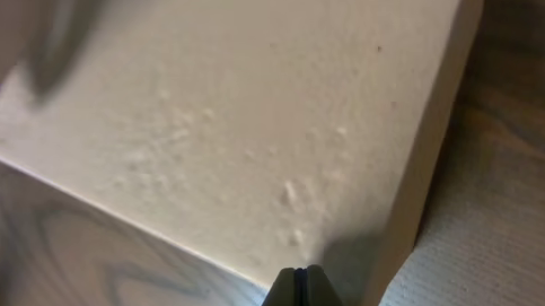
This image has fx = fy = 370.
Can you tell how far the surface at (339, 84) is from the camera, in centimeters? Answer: Approximately 13.2 cm.
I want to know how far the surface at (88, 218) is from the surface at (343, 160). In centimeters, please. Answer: ~29.4 cm
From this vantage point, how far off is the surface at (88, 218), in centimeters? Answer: Approximately 34.3 cm.
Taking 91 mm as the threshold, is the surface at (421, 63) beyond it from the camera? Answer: Yes.
